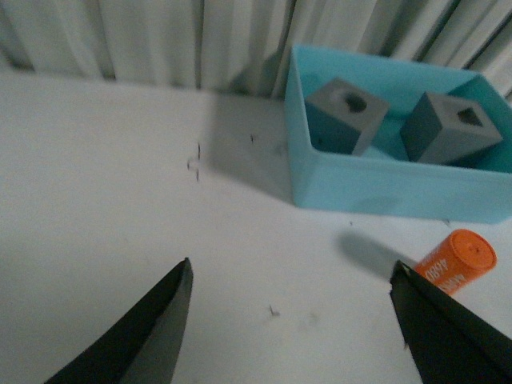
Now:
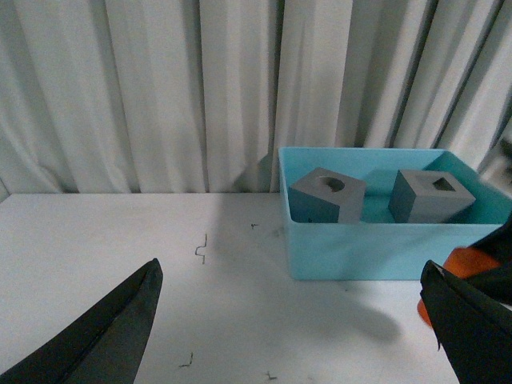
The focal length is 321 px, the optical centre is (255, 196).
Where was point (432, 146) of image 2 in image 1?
[465, 66]
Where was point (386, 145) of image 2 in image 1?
[417, 55]
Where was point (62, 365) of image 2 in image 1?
on the gripper
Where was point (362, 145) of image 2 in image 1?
[390, 52]
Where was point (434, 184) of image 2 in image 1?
[460, 114]
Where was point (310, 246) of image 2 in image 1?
[325, 177]
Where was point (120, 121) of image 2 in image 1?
out of view
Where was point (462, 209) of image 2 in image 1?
[482, 147]
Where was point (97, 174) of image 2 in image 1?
[57, 49]
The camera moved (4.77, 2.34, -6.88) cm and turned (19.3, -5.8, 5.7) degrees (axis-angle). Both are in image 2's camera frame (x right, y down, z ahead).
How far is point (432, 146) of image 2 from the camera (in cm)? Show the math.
In image 1: (465, 66)
Lens distortion: small
With the camera's turn undone = (465, 66) rotated by (-19.3, 5.8, -5.7) degrees = (485, 155)
Parallax in x = 485 − 432 = 53 px
Pixels from centre = 485 − 255 = 230 px
Depth = (focal length × move right − pixels from centre × move ahead) / parallax = (321 × 4.77 − 230 × (-6.88)) / 53 = (1531.17 − (-1582.4)) / 53 = 3113.57 / 53 = 58.7 cm
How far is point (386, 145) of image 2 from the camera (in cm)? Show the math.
In image 1: (417, 55)
Lens distortion: small
With the camera's turn undone = (417, 55) rotated by (-19.3, 5.8, -5.7) degrees = (433, 151)
Parallax in x = 433 − 386 = 47 px
Pixels from centre = 433 − 255 = 178 px
Depth = (focal length × move right − pixels from centre × move ahead) / parallax = (321 × 4.77 − 178 × (-6.88)) / 47 = (1531.17 − (-1224.64)) / 47 = 2755.81 / 47 = 58.6 cm
